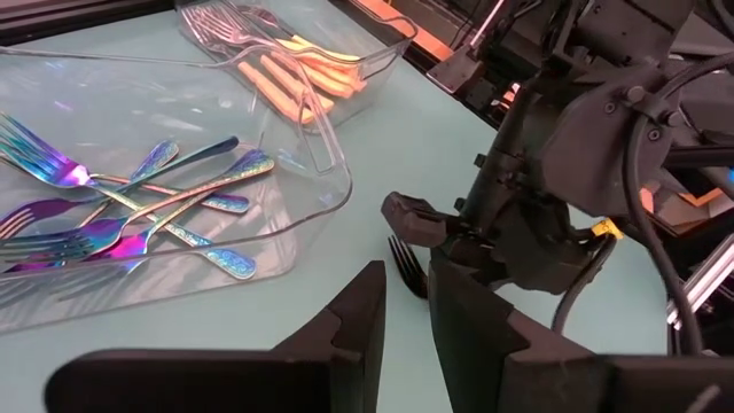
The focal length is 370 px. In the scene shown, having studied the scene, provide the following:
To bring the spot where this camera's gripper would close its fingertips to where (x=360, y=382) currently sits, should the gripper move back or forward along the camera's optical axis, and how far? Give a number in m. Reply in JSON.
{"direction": "back", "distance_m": 0.057}

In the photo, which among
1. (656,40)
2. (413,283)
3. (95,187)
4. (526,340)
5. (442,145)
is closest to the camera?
(526,340)

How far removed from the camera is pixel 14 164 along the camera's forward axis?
0.879 feet

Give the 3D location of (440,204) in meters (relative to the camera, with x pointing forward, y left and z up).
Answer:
(0.432, -0.082, 0.007)

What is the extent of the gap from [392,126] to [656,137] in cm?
31.3

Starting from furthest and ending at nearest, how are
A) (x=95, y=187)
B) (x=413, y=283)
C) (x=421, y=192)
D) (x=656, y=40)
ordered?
(x=421, y=192) > (x=413, y=283) > (x=95, y=187) > (x=656, y=40)

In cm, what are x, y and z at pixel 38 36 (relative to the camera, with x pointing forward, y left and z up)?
(35.4, 31.9, 16.8)

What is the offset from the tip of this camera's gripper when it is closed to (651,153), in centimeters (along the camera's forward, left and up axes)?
(9.7, -14.8, 5.1)

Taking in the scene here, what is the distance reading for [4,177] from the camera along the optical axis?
27.0cm

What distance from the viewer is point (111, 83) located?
358mm

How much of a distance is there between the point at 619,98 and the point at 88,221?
0.354 m

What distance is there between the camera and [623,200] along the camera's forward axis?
21.2cm

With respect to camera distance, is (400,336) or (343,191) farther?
(343,191)

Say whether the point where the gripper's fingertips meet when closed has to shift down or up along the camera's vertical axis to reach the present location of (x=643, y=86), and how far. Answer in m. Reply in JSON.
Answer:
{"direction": "up", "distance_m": 0.085}

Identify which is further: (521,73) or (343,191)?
(521,73)

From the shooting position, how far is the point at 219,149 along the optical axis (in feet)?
1.141

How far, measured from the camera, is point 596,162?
20.6 cm

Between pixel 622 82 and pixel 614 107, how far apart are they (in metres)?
0.014

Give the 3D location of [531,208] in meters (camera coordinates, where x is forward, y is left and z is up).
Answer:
(0.261, -0.114, 0.002)

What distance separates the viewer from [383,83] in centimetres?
52.2

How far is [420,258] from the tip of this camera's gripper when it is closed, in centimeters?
26.8

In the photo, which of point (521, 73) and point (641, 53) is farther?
point (521, 73)

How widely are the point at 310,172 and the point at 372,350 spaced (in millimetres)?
335

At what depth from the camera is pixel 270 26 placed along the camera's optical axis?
0.492 metres

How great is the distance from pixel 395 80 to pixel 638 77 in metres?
0.378

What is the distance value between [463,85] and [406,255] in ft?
1.060

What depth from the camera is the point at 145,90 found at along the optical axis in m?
0.369
